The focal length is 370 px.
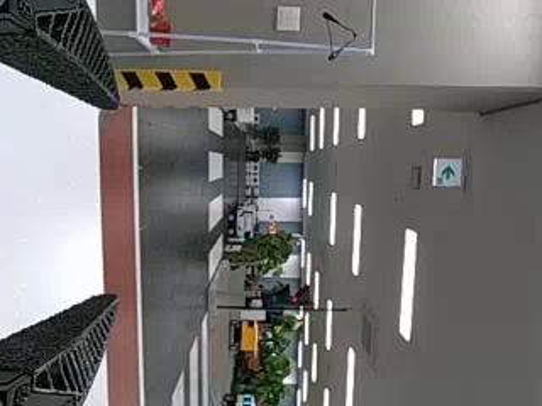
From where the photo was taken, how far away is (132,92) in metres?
2.137

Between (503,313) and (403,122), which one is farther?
(403,122)

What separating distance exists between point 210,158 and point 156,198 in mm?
3239

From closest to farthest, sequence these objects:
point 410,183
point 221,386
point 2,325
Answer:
1. point 2,325
2. point 410,183
3. point 221,386

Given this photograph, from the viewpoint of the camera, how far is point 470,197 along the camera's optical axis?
2.957 meters

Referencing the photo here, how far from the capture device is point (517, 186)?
7.894 feet

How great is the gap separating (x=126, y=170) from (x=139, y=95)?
0.763 meters

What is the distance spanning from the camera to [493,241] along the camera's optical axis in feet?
8.713

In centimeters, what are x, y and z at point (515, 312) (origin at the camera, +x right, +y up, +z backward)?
(159.9, -71.5, -240.9)

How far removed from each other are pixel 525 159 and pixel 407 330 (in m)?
2.508

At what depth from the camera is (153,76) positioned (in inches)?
78.40

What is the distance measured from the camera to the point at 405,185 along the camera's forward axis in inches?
171.22

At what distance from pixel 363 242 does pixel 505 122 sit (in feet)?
12.683

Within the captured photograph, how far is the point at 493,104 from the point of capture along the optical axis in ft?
7.858

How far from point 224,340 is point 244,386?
228.4cm

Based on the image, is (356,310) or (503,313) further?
(356,310)

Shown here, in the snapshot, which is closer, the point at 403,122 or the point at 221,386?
the point at 403,122

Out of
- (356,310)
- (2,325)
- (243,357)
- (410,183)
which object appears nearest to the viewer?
(2,325)

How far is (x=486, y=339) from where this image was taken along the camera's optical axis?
2.721 m

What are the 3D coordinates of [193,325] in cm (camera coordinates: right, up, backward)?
(-113.5, -180.3, -536.3)

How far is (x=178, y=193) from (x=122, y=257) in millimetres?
1700

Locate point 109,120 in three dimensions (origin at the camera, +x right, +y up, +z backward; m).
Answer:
(-1.124, 0.571, -2.514)

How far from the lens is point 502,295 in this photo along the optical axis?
2552 mm
